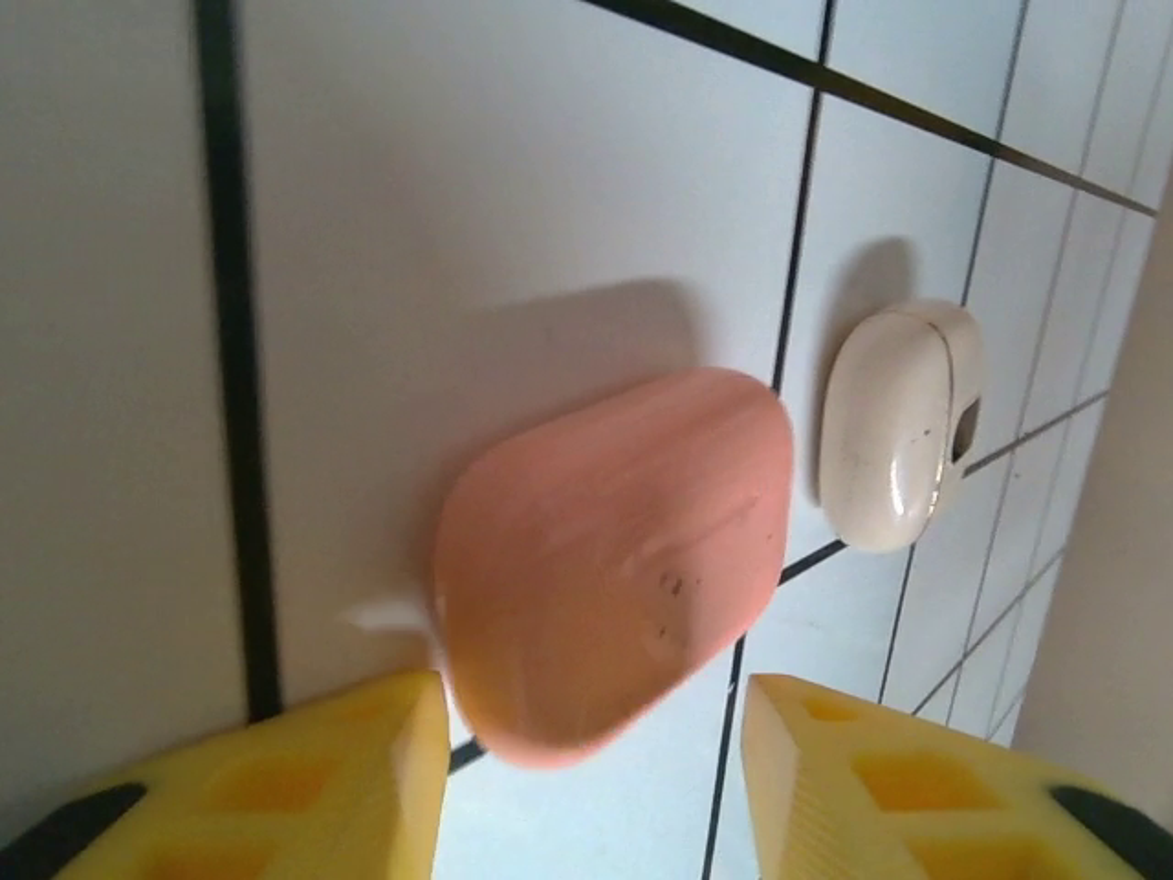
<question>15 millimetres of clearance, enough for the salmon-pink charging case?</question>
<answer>No</answer>
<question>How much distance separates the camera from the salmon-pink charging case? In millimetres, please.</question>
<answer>Approx. 79 millimetres</answer>
